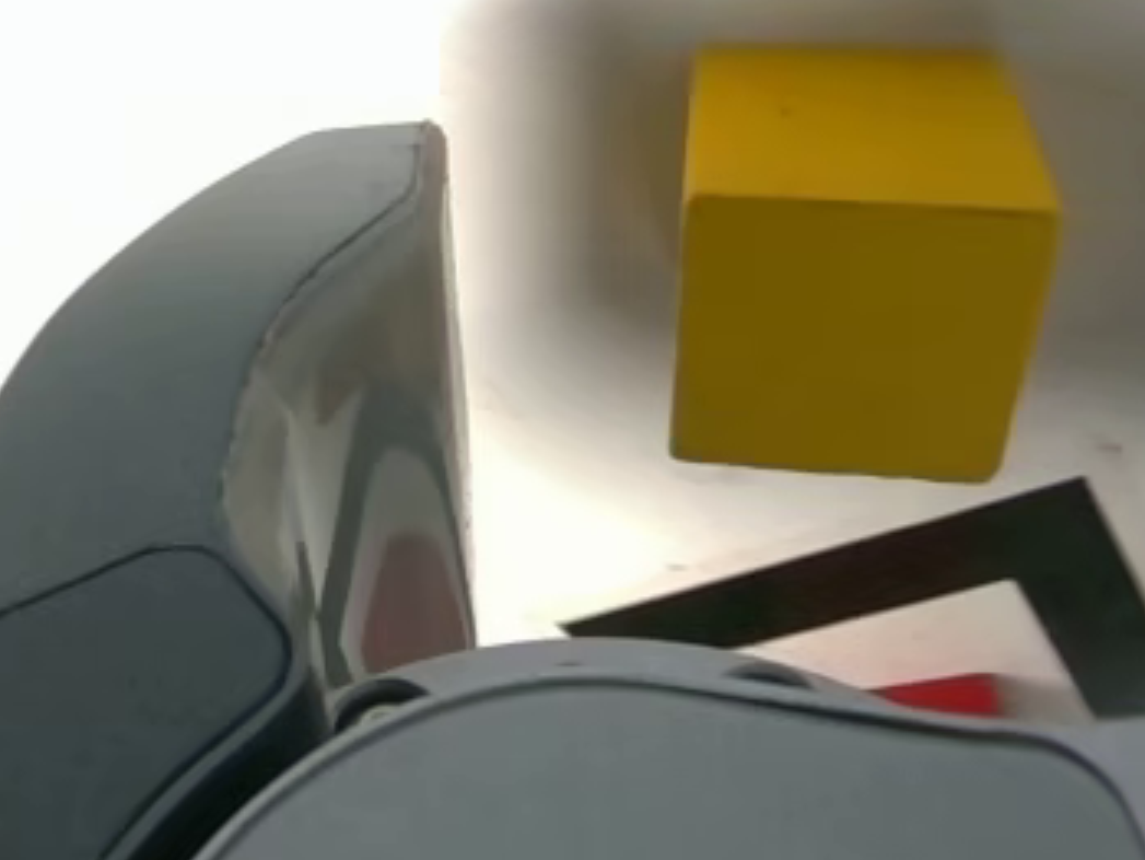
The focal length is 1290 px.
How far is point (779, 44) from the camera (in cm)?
17.3
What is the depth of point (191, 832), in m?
0.065
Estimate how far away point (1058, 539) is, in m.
0.212
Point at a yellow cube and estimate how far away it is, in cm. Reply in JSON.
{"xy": [874, 201], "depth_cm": 13.6}
